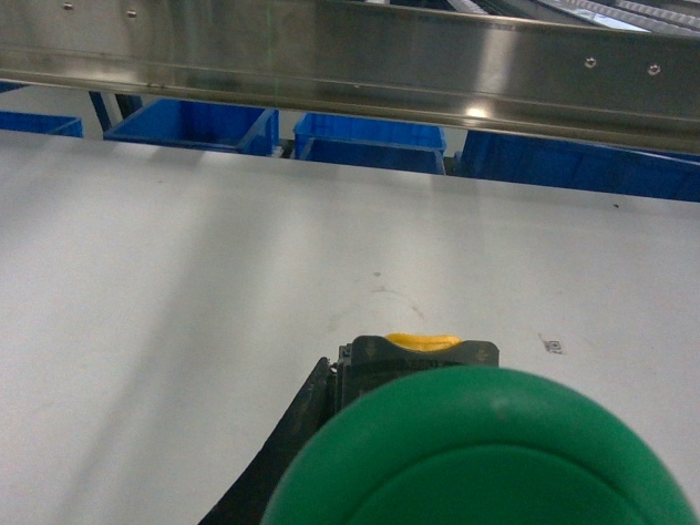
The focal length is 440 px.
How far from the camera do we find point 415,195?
50.9 centimetres

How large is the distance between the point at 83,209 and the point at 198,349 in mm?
223

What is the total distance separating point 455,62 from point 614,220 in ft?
0.86

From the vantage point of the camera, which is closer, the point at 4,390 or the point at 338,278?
the point at 4,390

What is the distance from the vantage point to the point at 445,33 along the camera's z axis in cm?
39.6

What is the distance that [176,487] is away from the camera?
0.27m

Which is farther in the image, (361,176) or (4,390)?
(361,176)

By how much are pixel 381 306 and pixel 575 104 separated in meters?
0.27

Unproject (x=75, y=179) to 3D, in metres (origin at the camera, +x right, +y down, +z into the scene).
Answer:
(-0.294, -0.089, 0.482)

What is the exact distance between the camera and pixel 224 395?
0.31 meters

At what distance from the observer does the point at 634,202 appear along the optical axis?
0.53 m

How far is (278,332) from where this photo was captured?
35.6 cm

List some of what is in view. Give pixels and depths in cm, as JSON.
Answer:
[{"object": "green button", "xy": [484, 464], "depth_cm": 5.9}]

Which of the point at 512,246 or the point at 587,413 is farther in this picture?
the point at 512,246

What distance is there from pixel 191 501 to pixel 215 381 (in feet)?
0.27

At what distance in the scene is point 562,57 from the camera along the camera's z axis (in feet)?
1.31

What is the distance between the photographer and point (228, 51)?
0.43m

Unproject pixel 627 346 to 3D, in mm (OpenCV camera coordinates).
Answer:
(240, 72, 374)
